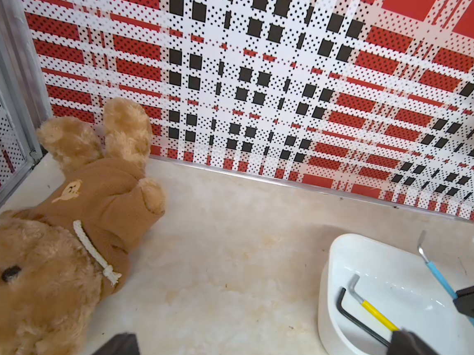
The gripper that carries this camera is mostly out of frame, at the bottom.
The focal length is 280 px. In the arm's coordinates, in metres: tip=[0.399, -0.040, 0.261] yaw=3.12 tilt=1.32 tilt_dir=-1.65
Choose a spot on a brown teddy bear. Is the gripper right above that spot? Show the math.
Brown teddy bear: pixel (48, 258)
Spot straight below the gripper: below the image
Error right in the image ~ -0.162 m
Error up in the image ~ 0.112 m
Image right, in the arm's axes = (cos(yaw), sin(yaw)) = (cos(3.12), sin(3.12)) = (-1.000, 0.022)
Image up, in the arm's axes = (-sin(yaw), cos(yaw)) = (-0.022, -1.000)
Move = error right * image right + error up * image up = -0.162 * (-1.000, 0.022) + 0.112 * (-0.022, -1.000) = (0.160, -0.116) m
Target = tip + move = (0.399, -0.040) + (0.160, -0.116) = (0.559, -0.156) m
Length of the move = sqrt(0.160**2 + (-0.116)**2) = 0.198 m
Lined up (within 0.02 m)? 0.198 >= 0.02, so no
